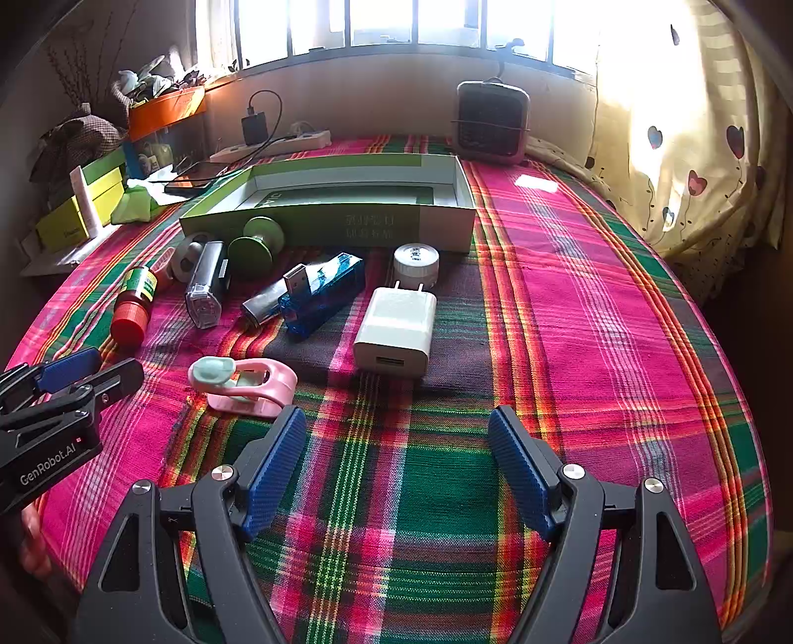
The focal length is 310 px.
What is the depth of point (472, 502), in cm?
9.7
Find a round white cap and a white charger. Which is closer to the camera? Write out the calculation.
Round white cap: pixel (414, 260), depth ≈ 17.1 cm
White charger: pixel (395, 334), depth ≈ 13.0 cm
Compare the depths: 13.0 < 17.1
Answer: white charger
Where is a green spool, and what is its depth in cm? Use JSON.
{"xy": [252, 253], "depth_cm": 17.9}
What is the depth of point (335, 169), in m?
0.300
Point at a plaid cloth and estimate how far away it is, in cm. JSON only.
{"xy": [397, 535], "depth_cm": 9.0}
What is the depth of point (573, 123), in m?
0.439
